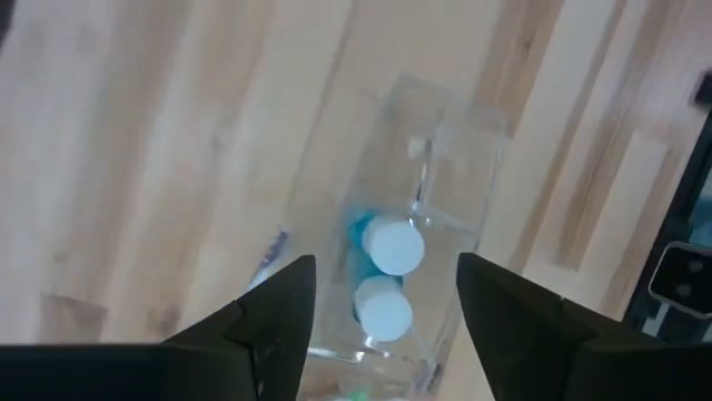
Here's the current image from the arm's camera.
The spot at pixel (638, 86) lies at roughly 25.4 centimetres from the camera.
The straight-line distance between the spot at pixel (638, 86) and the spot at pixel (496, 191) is 12.7 centimetres.
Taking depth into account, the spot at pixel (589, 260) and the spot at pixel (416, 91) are 18.1 centimetres apart.
